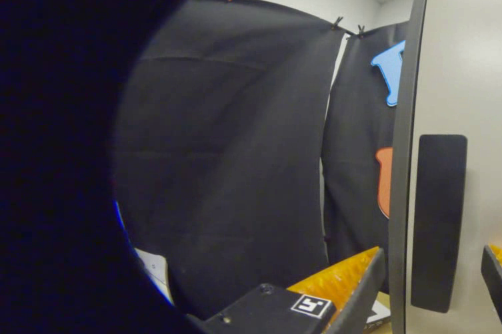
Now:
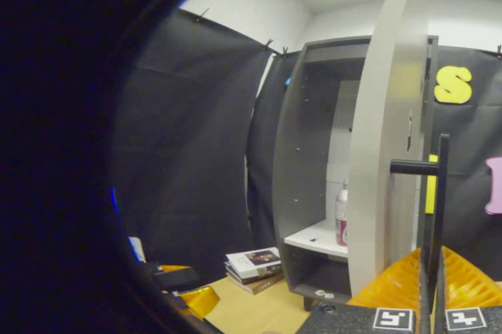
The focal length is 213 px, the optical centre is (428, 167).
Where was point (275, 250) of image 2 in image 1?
hidden
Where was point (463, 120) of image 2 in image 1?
out of view
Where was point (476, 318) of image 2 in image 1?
on the gripper
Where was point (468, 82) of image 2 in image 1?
out of view
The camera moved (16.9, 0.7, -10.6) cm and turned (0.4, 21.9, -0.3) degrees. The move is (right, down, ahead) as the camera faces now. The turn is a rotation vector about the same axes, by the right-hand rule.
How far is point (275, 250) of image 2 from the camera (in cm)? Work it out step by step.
In image 1: hidden, so can't triangulate
Estimated depth ≈ 67.2 cm
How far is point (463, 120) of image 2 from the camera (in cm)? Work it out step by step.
In image 1: out of view, so can't triangulate
Estimated depth ≈ 88.9 cm
